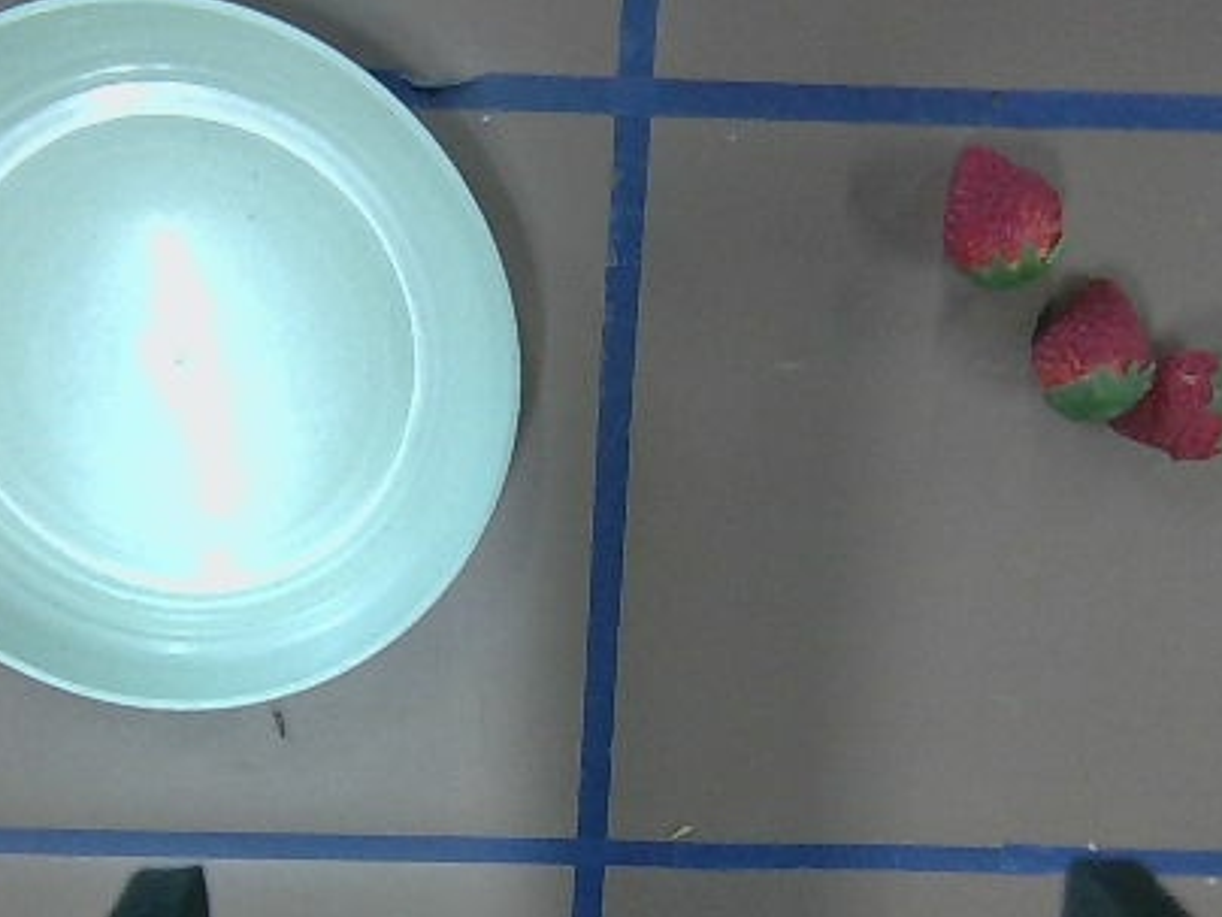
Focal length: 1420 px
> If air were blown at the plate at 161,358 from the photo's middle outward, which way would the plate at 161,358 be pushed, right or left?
Left.
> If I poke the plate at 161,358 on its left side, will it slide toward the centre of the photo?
Yes.
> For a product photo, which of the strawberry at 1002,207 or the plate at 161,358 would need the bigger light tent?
The plate.
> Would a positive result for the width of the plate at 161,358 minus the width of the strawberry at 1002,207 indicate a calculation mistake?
No.
